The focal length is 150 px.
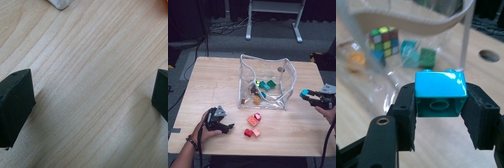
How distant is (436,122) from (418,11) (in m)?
0.395

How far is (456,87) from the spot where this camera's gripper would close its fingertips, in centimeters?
3.0

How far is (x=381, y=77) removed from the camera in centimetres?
29.1

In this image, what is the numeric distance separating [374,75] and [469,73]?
0.189 metres

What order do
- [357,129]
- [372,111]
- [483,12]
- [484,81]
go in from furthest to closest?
[483,12] > [484,81] > [372,111] > [357,129]

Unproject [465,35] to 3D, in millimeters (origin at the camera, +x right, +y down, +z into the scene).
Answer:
(79, -84, 258)

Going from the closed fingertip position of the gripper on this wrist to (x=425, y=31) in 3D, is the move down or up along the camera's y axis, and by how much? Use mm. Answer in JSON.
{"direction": "up", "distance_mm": 54}

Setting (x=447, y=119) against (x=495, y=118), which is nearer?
(x=495, y=118)

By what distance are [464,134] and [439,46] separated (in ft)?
0.735

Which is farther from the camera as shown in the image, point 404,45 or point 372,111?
point 404,45

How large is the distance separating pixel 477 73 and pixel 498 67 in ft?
0.184

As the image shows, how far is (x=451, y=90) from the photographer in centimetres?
8.3

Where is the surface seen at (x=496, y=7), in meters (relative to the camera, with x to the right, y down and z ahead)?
(0.970, -0.962, 1.873)

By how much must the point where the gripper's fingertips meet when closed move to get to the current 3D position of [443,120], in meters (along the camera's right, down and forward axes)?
(0.023, 0.049, 0.124)

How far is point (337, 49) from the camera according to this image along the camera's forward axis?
0.341m

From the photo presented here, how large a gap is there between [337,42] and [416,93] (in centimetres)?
33.7

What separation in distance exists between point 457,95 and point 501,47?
0.371 m

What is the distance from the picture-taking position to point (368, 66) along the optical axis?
0.998 ft

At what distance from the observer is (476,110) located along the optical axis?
0.239 ft

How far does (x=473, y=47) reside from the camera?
376 mm

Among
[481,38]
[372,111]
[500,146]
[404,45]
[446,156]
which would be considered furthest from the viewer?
[481,38]

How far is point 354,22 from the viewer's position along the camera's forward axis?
110 millimetres

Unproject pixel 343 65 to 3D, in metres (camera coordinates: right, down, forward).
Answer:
(-0.151, -0.037, 0.306)

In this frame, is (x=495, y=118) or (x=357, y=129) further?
(x=357, y=129)

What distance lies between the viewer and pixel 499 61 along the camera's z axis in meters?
0.345

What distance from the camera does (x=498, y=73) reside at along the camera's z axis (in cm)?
31.6

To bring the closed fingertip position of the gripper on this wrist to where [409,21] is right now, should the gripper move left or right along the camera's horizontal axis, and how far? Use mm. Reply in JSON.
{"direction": "left", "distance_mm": 23}
